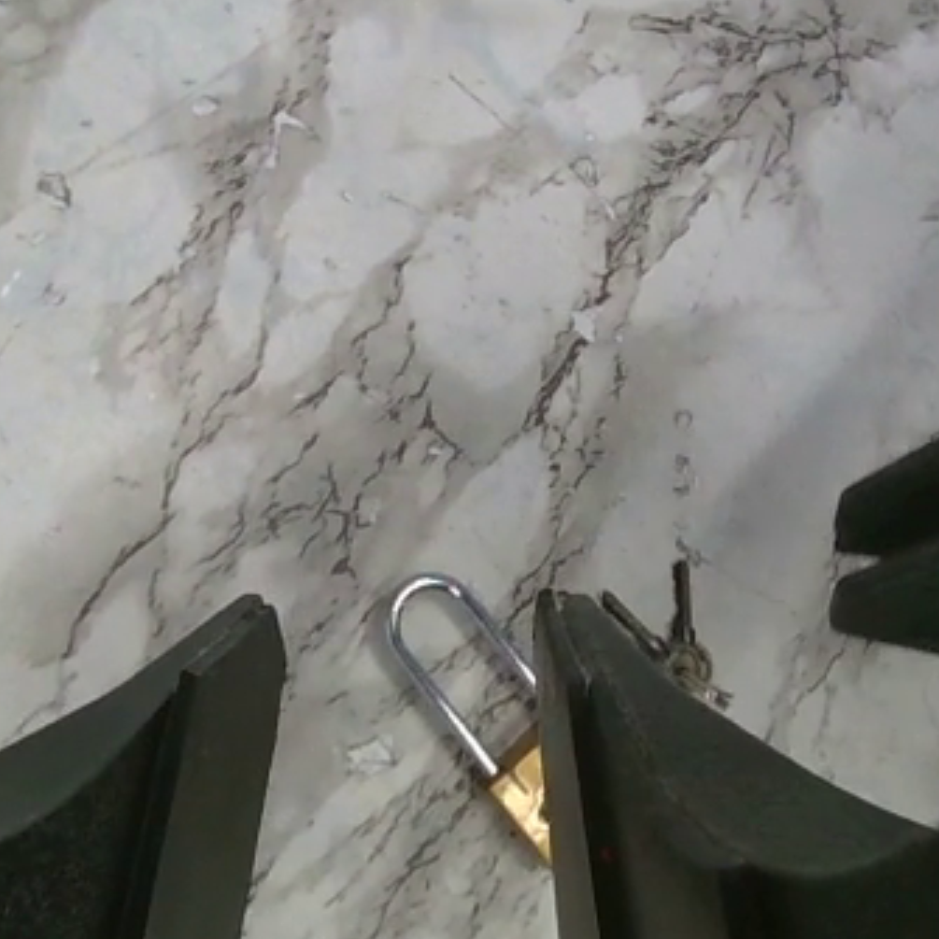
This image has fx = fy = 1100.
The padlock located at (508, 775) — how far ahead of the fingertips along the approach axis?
1 in
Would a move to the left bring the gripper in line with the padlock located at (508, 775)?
no
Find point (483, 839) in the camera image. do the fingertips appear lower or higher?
higher
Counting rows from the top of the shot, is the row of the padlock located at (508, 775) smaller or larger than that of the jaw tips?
larger
